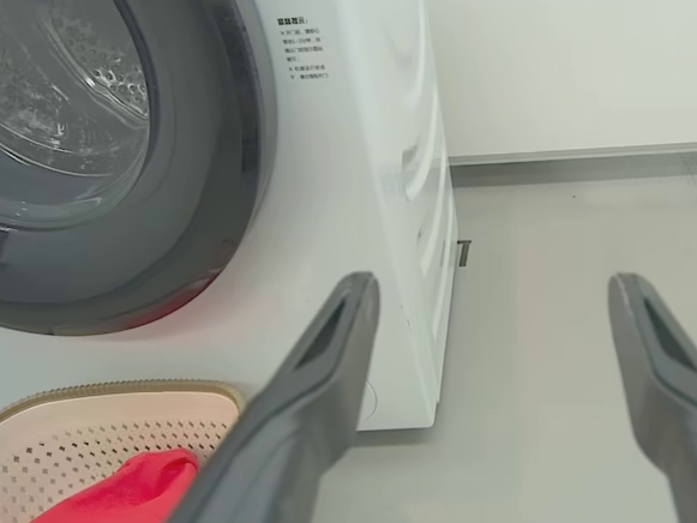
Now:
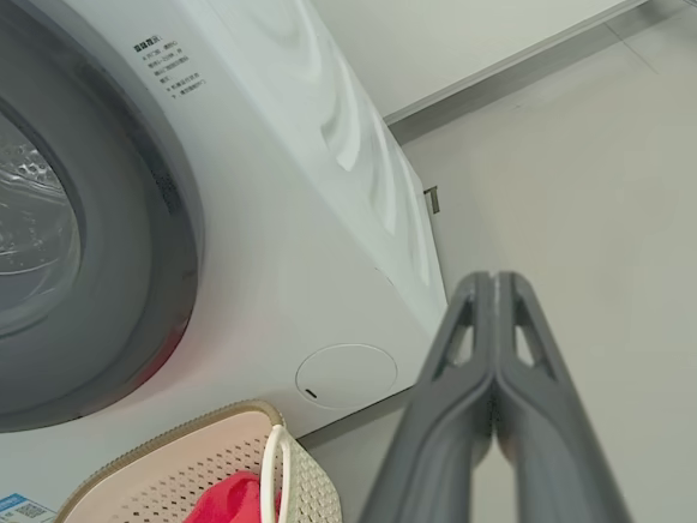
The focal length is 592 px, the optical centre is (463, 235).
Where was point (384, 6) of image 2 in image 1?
[488, 60]
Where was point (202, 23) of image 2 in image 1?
[348, 22]
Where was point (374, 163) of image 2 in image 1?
[431, 200]
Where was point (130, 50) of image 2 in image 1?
[272, 21]
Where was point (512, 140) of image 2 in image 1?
[557, 228]
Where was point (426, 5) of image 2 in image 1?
[526, 74]
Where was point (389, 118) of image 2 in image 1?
[452, 159]
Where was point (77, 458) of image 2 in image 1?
[31, 370]
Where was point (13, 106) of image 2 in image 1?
[142, 26]
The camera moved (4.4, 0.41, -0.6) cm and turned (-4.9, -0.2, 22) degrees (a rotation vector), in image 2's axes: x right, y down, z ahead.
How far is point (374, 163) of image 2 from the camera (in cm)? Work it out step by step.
Match in image 1: (431, 200)
Lens distortion: small
Corrected for the turn = (431, 200) rotated by (4.9, 0.2, -22) degrees = (412, 164)
Parallax in x = 412 - 374 = 38 px
Pixels from centre = 412 - 463 = -51 px
Depth = (focal length * move right - pixels from centre * move ahead) / parallax = (592 * 4.4 - (-51) * (-0.6)) / 38 = (2604.8 - 30.6) / 38 = 2574.2 / 38 = 67.7 cm
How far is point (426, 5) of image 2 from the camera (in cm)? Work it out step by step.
Match in image 1: (526, 74)
Lens distortion: small
Corrected for the turn = (526, 74) rotated by (4.9, 0.2, -22) degrees = (453, 7)
Parallax in x = 453 - 426 = 27 px
Pixels from centre = 453 - 463 = -10 px
Depth = (focal length * move right - pixels from centre * move ahead) / parallax = (592 * 4.4 - (-10) * (-0.6)) / 27 = (2604.8 - 6) / 27 = 2598.8 / 27 = 96.3 cm
